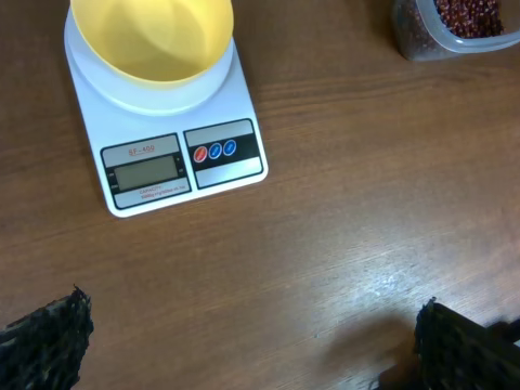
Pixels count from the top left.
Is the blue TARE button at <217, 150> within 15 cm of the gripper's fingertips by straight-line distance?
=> No.
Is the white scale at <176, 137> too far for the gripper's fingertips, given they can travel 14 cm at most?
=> Yes.
